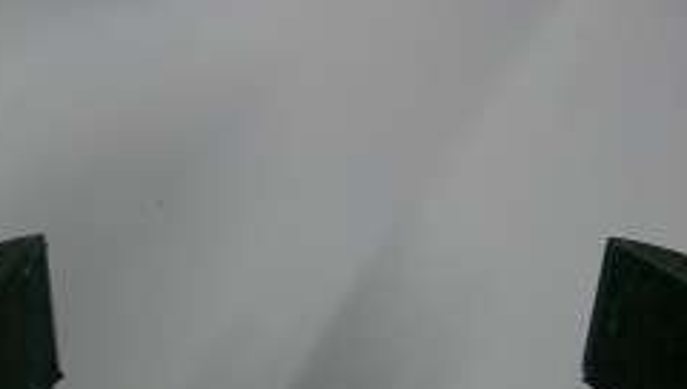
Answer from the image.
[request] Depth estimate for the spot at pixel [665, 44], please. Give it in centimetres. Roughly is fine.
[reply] The depth is 26 centimetres.
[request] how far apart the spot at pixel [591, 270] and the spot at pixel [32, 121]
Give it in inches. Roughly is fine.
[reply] Around 7 inches, point to point.
